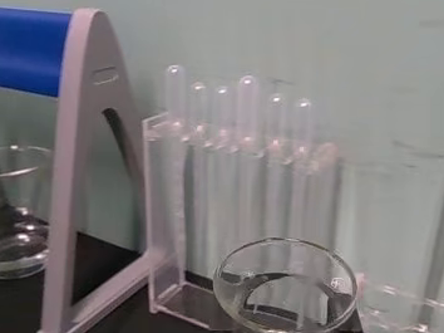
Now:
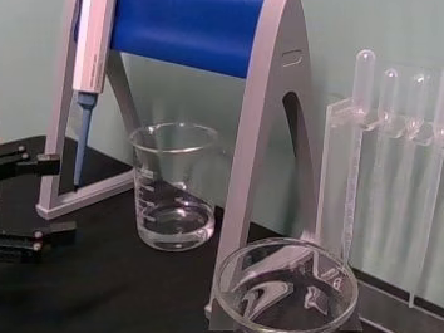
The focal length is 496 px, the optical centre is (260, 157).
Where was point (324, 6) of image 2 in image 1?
[144, 24]
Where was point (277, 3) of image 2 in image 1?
[84, 22]
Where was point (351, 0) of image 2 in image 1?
[168, 18]
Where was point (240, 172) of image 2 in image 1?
[59, 191]
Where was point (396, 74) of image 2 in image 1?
[203, 87]
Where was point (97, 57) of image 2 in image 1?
out of view
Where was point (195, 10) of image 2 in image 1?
[7, 31]
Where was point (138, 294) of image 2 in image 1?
out of view
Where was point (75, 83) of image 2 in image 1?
out of view
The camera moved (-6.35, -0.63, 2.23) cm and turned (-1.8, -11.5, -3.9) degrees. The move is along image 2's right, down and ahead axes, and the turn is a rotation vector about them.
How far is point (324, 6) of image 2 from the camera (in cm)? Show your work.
In image 1: (144, 24)
Lens distortion: small
Without the rotation = (144, 24) rotated by (1.8, 11.5, 3.9) degrees = (255, 6)
Shift in x = 255 - 324 = -69 px
Pixels from centre = 255 - 260 = -5 px
Depth = (focal length × move right - pixels from centre × move ahead) / shift = (496 × (-6.35) - (-5) × 2.23) / (-69) = (-3149.6 - (-11.15)) / (-69) = -3138.45 / (-69) = 45.5 cm
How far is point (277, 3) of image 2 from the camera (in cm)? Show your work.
In image 1: (84, 22)
Lens distortion: small
Without the rotation = (84, 22) rotated by (1.8, 11.5, 3.9) degrees = (198, 4)
Shift in x = 198 - 277 = -79 px
Pixels from centre = 198 - 260 = -62 px
Depth = (focal length × move right - pixels from centre × move ahead) / shift = (496 × (-6.35) - (-62) × 2.23) / (-79) = (-3149.6 - (-138.26)) / (-79) = -3011.34 / (-79) = 38.1 cm
